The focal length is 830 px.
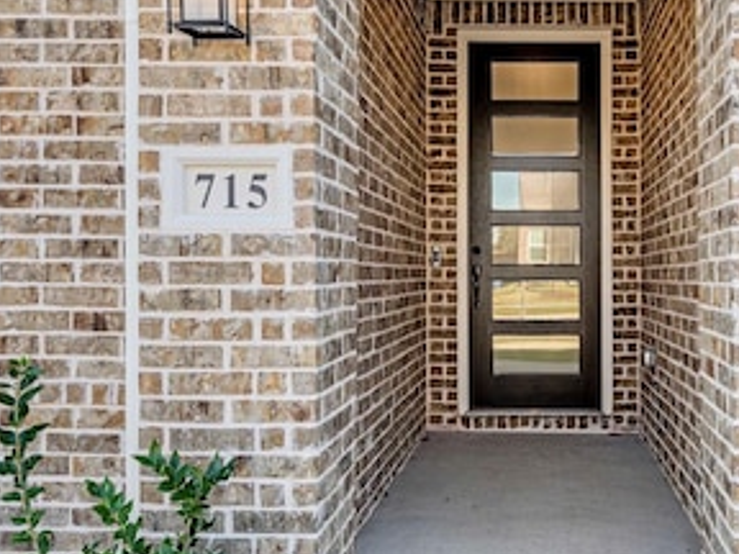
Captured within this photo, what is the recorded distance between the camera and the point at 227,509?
261 cm

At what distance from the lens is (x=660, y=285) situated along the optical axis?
4.40 meters

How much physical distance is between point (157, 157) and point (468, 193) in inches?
121

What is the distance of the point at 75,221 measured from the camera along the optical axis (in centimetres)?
312

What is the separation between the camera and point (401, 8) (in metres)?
4.56

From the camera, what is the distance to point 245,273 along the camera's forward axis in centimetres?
259

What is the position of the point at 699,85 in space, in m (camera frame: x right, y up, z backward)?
(1.22, 0.71, -2.91)

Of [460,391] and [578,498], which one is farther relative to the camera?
[460,391]

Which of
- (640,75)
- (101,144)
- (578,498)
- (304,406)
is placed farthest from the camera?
(640,75)

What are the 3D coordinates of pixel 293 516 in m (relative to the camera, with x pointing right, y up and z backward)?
(-0.21, -0.72, -2.57)

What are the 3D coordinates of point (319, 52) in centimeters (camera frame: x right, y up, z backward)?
(-14, 69, -259)

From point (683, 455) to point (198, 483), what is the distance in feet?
7.24

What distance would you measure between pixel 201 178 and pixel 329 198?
39 centimetres

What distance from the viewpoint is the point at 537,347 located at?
541 cm

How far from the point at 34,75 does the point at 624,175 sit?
3472 mm

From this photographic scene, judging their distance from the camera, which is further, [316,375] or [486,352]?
[486,352]

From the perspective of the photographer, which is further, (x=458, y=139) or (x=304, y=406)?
(x=458, y=139)

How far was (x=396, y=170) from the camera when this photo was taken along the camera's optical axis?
4.50 m

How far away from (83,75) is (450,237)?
281 cm

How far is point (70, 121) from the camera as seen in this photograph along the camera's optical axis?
3110 millimetres

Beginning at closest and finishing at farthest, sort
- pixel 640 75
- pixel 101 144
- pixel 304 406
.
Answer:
pixel 304 406, pixel 101 144, pixel 640 75

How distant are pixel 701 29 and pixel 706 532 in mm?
1763

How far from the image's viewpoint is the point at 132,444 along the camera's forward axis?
105 inches
